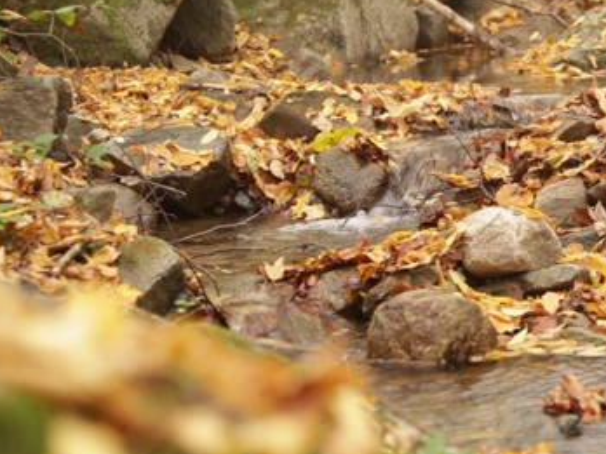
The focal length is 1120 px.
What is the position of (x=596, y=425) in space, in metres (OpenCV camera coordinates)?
(1.12, 0.76, 4.22)

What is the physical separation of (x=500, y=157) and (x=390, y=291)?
8.61 feet

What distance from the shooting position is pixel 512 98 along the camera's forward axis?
1015 centimetres

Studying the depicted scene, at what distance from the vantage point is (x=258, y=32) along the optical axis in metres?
13.6

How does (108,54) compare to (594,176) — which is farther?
(108,54)

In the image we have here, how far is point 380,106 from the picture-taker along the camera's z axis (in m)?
10.0

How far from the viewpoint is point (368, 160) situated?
28.8ft

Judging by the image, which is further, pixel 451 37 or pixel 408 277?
pixel 451 37

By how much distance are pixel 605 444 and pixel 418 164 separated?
4.90m

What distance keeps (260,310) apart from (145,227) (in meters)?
2.43

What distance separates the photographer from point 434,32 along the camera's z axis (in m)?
15.4

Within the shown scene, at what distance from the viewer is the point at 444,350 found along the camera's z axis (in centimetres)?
519

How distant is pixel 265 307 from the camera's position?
5734mm

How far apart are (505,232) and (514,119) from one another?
362 cm

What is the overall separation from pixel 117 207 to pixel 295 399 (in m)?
6.60

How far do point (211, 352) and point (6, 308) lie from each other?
336 millimetres

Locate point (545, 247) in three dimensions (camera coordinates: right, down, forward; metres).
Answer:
(1.38, 0.12, 6.27)

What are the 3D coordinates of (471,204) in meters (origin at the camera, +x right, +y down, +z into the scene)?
(1.21, -0.16, 7.98)

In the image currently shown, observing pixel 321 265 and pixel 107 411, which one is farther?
pixel 321 265

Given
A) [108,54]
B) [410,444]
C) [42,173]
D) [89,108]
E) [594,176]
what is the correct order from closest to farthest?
[410,444], [42,173], [594,176], [89,108], [108,54]

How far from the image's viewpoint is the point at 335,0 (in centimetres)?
1386

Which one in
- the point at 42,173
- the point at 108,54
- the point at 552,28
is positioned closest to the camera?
the point at 42,173

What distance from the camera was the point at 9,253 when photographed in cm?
516
